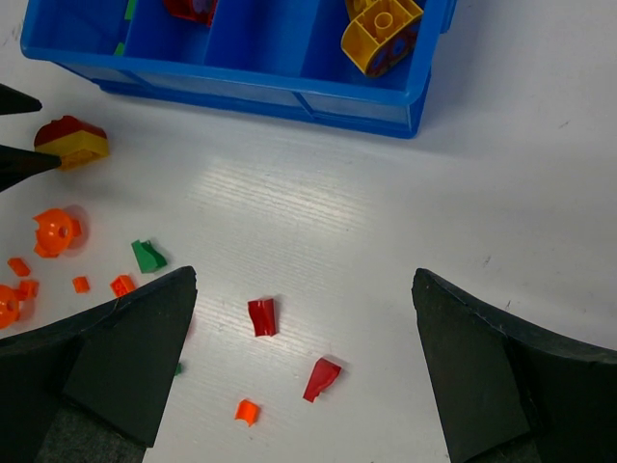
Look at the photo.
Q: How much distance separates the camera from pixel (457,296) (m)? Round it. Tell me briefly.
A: Pixel (457,296) has a depth from the camera of 0.11 m.
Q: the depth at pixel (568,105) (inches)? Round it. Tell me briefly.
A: Pixel (568,105) appears at a camera distance of 11 in.
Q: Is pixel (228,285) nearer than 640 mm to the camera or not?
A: Yes.
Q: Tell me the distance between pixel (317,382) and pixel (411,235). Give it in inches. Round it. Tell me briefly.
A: The straight-line distance between pixel (317,382) and pixel (411,235) is 6 in.
